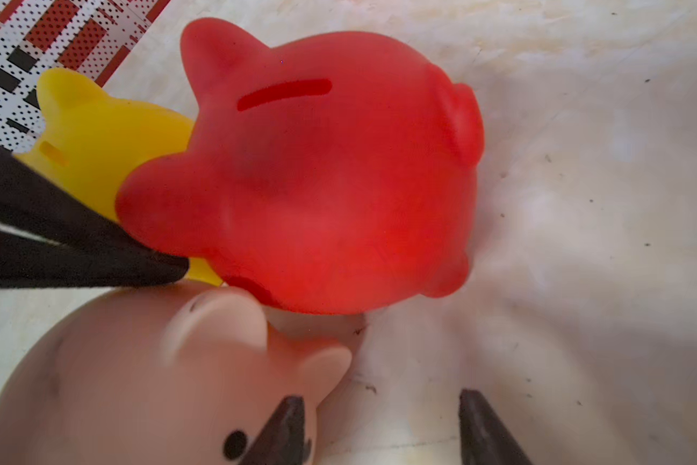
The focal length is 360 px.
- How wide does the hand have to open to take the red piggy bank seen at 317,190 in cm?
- roughly 9.9 cm
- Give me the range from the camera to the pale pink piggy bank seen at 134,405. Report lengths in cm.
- roughly 9.9 cm
